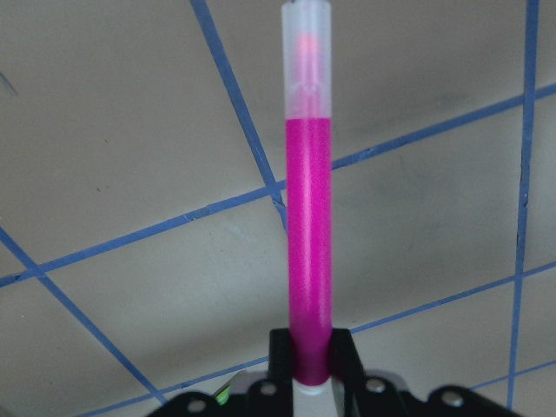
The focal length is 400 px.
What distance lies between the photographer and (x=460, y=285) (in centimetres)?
48.4

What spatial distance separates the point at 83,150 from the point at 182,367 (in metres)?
0.302

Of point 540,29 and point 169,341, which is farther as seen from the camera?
point 169,341

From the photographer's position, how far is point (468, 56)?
323mm

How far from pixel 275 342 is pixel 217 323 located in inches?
13.21

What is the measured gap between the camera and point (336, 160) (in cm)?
36.1

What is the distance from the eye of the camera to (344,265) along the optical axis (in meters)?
0.438

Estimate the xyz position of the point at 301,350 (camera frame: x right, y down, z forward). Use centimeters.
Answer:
(0.8, 5.1, 14.4)

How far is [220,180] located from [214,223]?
48mm

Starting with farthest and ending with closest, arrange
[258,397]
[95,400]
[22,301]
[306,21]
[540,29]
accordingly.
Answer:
[95,400], [22,301], [540,29], [306,21], [258,397]

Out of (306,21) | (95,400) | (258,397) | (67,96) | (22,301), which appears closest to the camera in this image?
(258,397)

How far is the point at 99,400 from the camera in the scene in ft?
1.689

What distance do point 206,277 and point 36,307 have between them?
17.4cm

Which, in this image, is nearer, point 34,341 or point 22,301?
point 22,301

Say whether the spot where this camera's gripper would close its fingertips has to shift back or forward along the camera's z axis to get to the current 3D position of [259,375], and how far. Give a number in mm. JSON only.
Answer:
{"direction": "back", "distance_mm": 37}

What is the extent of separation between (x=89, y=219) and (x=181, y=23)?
0.619 feet

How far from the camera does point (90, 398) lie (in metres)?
0.510

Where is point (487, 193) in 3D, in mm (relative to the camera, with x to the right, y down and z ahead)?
(210, -15, 408)

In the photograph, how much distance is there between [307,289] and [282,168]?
22.8 centimetres

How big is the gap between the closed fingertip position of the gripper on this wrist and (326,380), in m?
0.014

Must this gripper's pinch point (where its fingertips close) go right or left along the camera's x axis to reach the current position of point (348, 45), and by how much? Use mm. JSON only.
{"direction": "right", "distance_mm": 40}

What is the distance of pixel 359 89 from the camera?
327 millimetres

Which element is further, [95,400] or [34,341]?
[95,400]

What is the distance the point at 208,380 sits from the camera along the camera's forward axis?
522mm

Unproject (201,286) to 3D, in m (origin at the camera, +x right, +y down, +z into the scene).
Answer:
(-0.083, 0.082, 0.426)

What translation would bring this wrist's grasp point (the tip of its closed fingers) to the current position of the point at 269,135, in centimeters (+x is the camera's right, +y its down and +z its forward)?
(-2.0, -11.9, 17.8)

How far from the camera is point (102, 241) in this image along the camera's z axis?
37.6 centimetres
